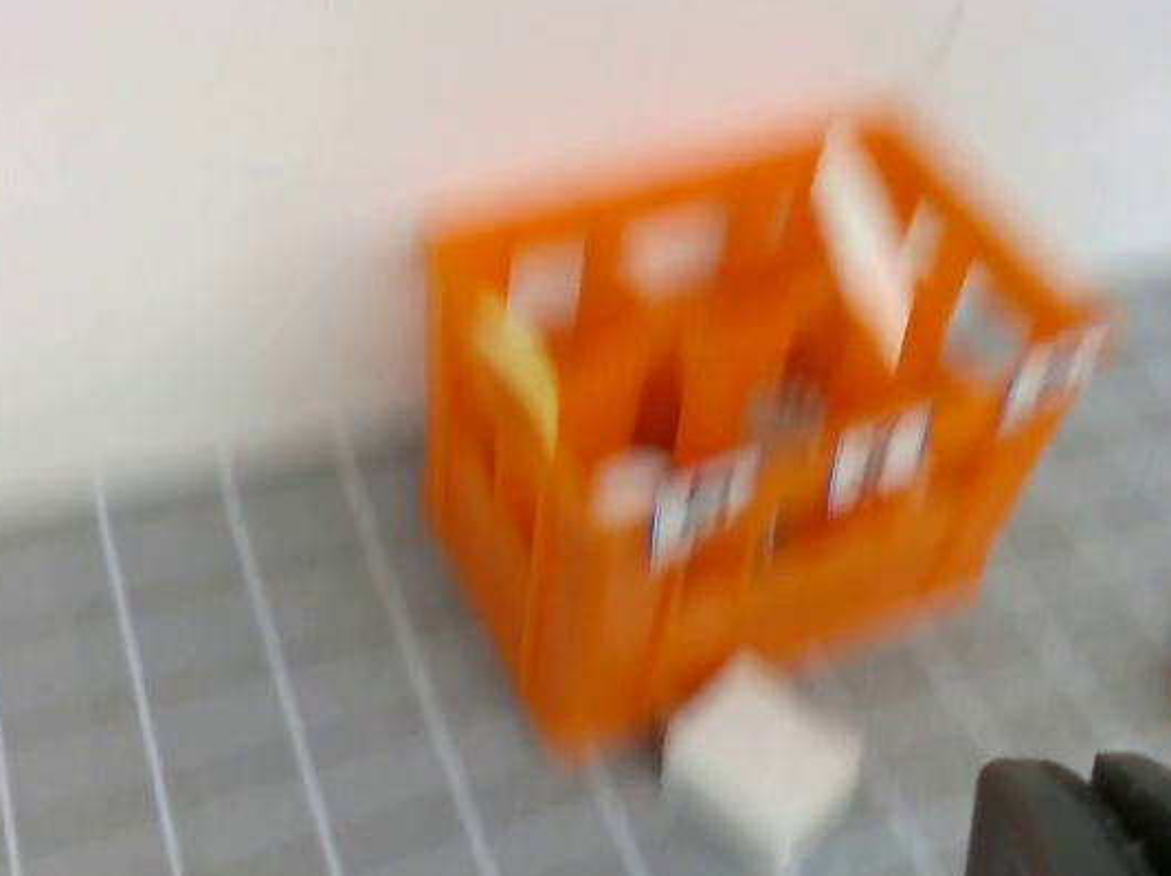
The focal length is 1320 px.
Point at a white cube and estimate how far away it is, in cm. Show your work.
Pixel: (756, 765)
Opposite edges: (689, 703), (830, 822)
Size in the image = √((830 − 689)² + (822 − 703)²) = 185 px
Real size ≈ 6.4 cm
Depth = focal length × real size ÷ size in the image = 1320 × 6.4 ÷ 185 = 45.7 cm
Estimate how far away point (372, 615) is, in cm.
52.2
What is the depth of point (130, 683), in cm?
49.4
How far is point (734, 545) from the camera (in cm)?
44.0
